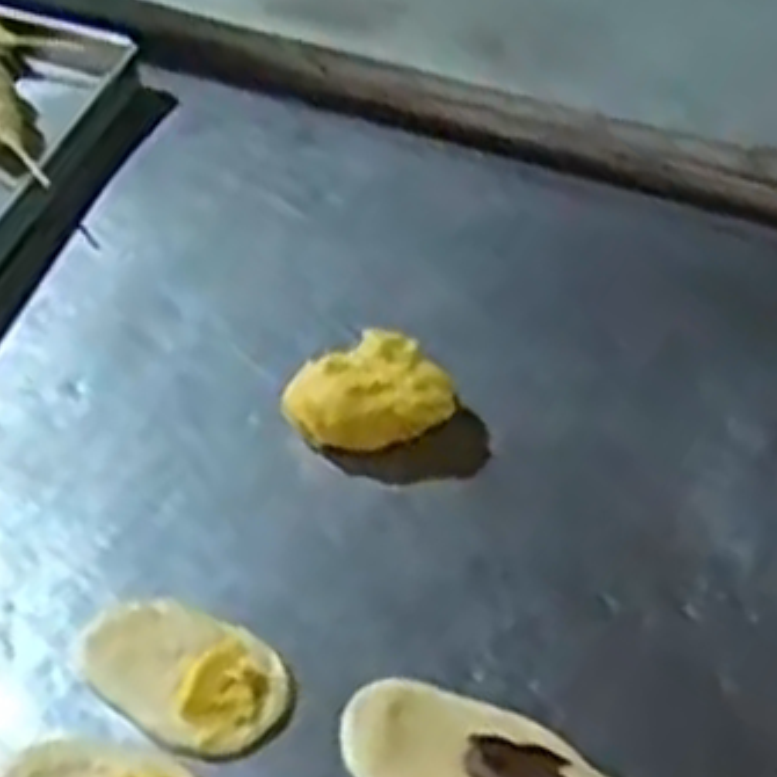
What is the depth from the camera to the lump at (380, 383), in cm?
70.9
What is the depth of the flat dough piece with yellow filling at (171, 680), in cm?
62.8
